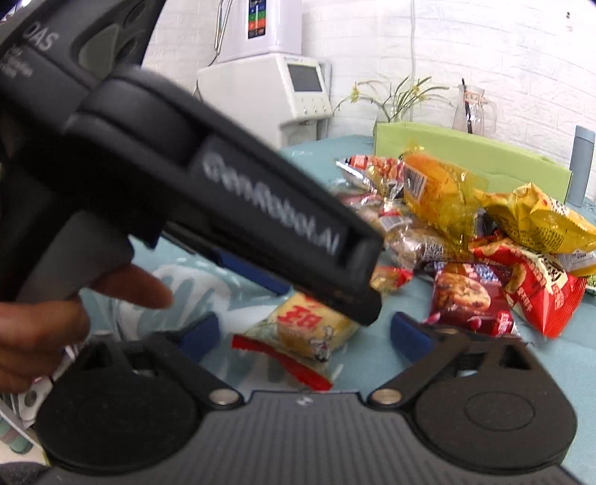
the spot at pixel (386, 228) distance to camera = 0.196 meters
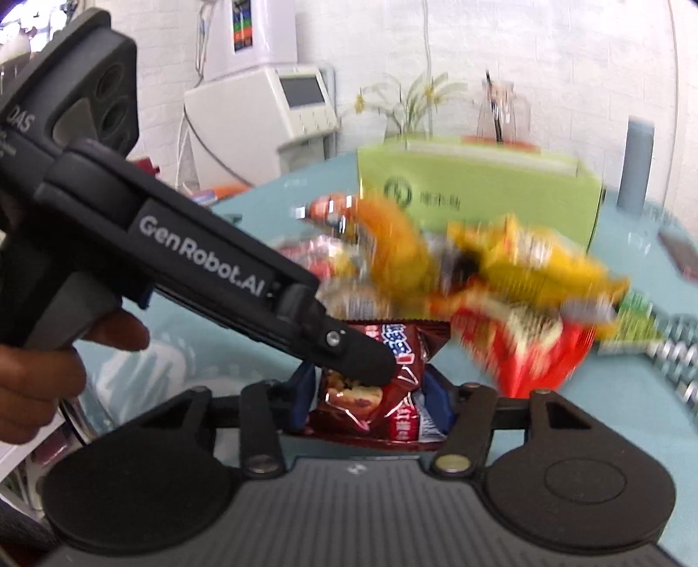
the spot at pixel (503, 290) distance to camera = 0.180 meters
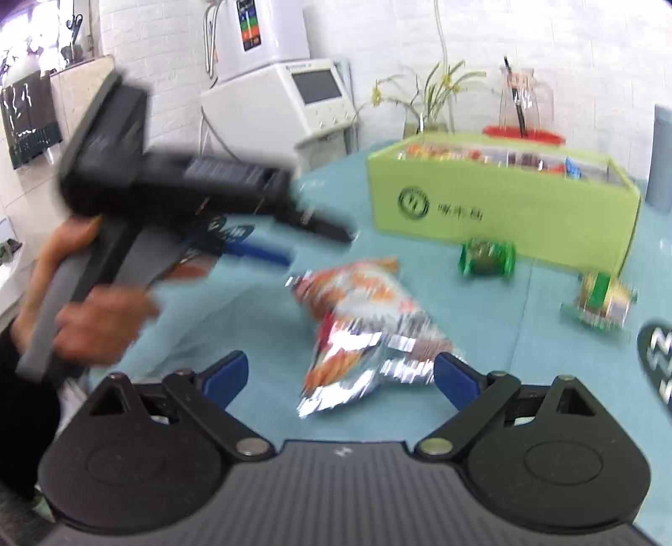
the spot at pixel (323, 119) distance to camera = 0.731 meters
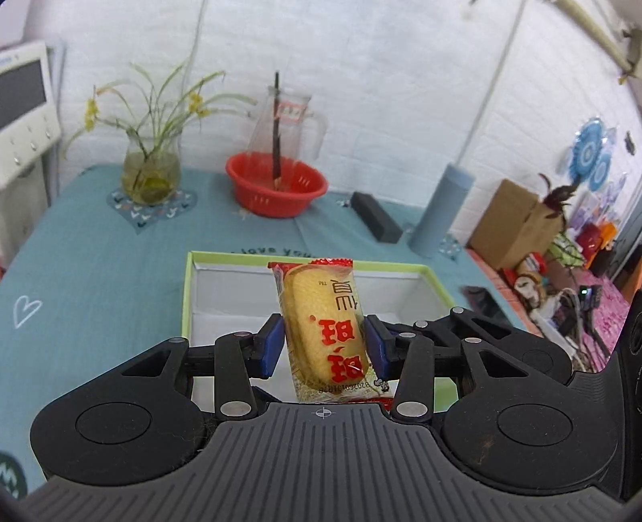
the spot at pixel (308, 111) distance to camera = 0.476 meters
